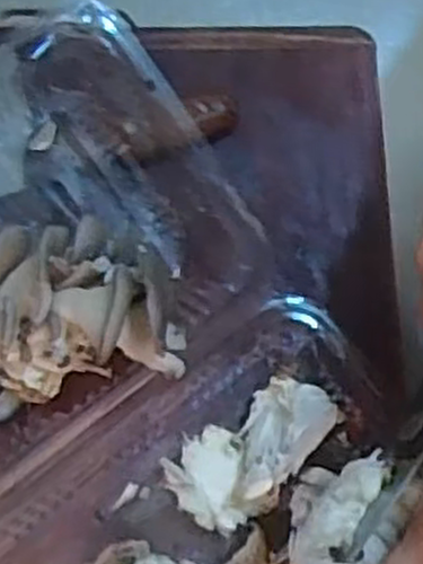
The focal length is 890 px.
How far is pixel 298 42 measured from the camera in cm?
52.1

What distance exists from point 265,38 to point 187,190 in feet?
0.367

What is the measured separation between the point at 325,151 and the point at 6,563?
26.8cm

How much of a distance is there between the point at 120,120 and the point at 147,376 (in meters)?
0.139

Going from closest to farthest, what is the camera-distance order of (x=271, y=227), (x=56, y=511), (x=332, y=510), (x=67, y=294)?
(x=332, y=510), (x=67, y=294), (x=56, y=511), (x=271, y=227)

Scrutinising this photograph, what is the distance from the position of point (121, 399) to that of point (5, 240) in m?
0.093

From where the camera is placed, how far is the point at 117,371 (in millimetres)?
433

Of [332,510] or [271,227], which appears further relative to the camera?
[271,227]

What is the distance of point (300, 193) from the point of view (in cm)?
50.2

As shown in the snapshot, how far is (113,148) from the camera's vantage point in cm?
47.8

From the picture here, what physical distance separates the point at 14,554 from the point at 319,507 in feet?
0.513

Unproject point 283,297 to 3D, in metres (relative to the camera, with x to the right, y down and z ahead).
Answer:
(0.036, 0.007, 0.452)

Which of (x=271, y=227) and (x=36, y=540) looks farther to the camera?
(x=271, y=227)

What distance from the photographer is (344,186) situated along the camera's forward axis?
50.6 centimetres

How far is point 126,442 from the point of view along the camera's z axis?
45.8 cm

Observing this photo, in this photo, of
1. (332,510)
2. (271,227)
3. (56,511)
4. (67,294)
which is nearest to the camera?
(332,510)

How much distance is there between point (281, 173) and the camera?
0.505 meters

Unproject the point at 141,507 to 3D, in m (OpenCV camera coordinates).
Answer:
(-0.034, 0.109, 0.459)

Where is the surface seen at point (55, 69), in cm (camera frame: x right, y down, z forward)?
(-8.2, -11.2, 46.1)

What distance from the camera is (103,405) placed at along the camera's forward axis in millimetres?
433

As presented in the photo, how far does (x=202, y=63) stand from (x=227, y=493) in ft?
0.790

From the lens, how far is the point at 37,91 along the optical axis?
1.521 ft

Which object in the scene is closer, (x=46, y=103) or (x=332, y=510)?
(x=332, y=510)
